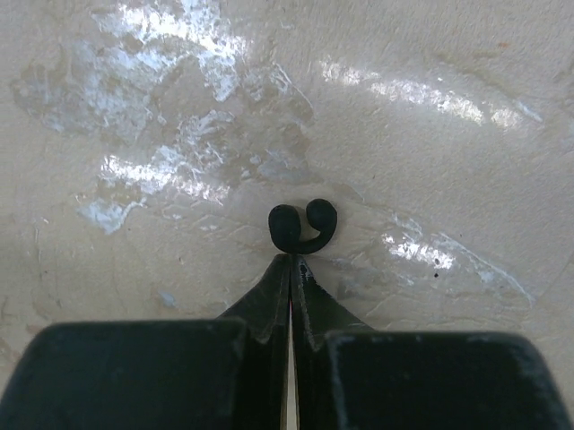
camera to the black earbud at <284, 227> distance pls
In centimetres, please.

about 14.2 cm

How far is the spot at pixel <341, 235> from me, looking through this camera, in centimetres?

about 14.6 cm

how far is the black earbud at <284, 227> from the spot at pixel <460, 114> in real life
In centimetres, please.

about 7.8 cm

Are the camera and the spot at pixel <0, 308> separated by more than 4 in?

yep

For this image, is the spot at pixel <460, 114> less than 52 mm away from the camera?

nope

